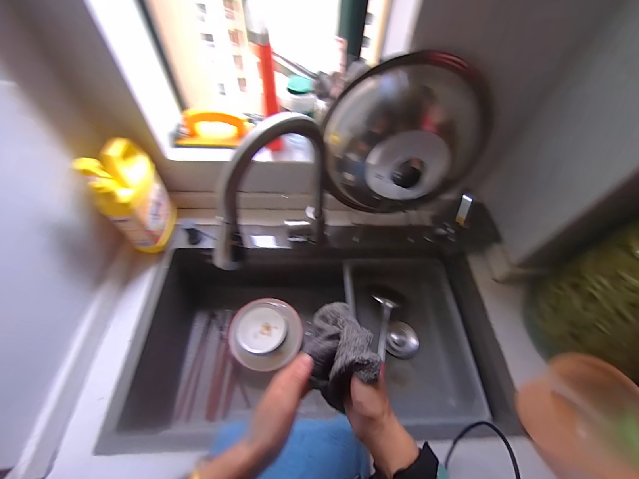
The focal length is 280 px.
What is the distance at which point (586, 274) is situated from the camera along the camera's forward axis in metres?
0.45

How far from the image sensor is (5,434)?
0.38 metres

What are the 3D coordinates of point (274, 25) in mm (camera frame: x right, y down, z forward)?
(-141, -670, 872)

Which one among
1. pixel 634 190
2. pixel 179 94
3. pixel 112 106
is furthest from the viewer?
pixel 179 94

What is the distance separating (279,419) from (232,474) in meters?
0.06

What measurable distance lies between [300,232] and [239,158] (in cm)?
31.2

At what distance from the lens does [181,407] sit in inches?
25.09

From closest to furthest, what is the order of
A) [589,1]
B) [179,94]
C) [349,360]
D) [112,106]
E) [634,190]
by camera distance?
[349,360] → [634,190] → [589,1] → [112,106] → [179,94]

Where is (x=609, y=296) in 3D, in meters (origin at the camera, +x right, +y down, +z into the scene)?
(0.432, 0.084, 0.416)

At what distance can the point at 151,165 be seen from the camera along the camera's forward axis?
58.0 centimetres

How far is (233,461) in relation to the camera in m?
0.28

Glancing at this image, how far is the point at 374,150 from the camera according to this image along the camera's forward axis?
0.52 meters

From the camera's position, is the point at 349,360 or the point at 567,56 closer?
the point at 349,360

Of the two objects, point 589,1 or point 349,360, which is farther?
point 589,1

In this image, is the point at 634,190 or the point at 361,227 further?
the point at 361,227

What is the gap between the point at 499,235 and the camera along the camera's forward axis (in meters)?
0.65

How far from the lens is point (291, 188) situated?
0.79 metres

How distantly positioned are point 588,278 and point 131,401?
31.73 inches

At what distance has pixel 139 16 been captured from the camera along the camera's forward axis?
0.49 metres

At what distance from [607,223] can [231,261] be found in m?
0.59

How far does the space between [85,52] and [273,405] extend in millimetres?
650

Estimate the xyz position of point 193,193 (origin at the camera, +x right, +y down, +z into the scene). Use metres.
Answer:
(-0.326, -0.119, 0.718)

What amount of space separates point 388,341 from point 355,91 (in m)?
0.56
